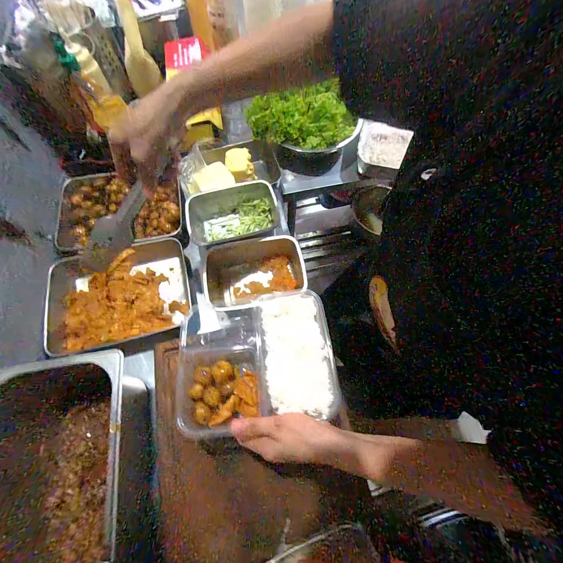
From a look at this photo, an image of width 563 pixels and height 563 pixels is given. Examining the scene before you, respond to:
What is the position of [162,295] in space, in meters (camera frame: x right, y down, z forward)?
(-0.249, 0.029, 0.536)

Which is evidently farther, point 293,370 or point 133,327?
point 133,327

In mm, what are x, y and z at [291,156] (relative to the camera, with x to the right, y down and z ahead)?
(24, -302, 619)

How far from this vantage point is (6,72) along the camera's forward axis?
0.48 m

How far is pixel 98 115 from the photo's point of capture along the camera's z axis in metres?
0.59

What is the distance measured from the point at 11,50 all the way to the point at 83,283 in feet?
1.45

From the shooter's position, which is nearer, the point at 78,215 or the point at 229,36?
the point at 78,215

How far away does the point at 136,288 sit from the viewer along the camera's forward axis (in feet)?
1.73

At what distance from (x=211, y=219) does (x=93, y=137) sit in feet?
1.12

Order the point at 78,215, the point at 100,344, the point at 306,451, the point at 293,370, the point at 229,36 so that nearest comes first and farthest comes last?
the point at 306,451, the point at 293,370, the point at 100,344, the point at 78,215, the point at 229,36

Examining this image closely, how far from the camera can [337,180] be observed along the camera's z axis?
0.65m

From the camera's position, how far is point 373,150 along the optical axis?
25.03 inches

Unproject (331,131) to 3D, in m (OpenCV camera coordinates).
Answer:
(0.118, -0.352, 0.600)

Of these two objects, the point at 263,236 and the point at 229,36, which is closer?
the point at 263,236

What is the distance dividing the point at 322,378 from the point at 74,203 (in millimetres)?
649

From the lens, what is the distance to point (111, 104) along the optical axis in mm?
593

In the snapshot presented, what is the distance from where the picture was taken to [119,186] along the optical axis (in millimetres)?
624

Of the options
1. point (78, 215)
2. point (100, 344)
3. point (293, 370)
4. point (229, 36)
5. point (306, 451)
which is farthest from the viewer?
point (229, 36)

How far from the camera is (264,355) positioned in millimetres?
374

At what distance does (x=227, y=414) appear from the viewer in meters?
0.34

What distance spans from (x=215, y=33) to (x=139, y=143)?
379 mm

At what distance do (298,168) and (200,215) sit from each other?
0.27 meters
